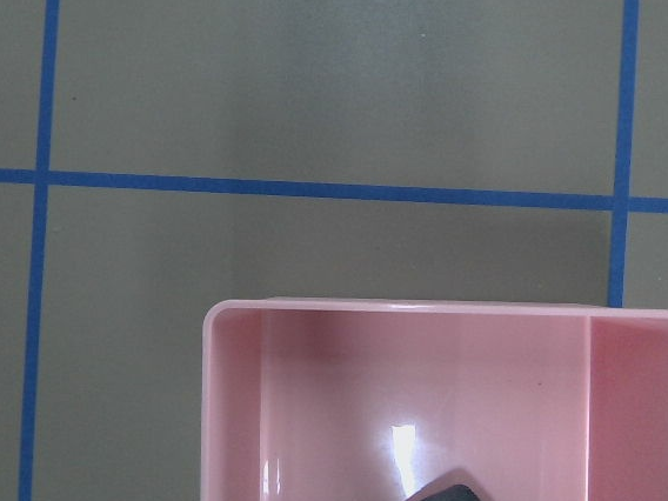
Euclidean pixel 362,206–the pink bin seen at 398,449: 16.9 cm
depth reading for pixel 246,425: 34.3 cm
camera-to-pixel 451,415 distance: 37.4 cm
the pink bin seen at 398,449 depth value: 37.6 cm
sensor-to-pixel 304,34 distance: 37.7 cm
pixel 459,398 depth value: 37.3 cm
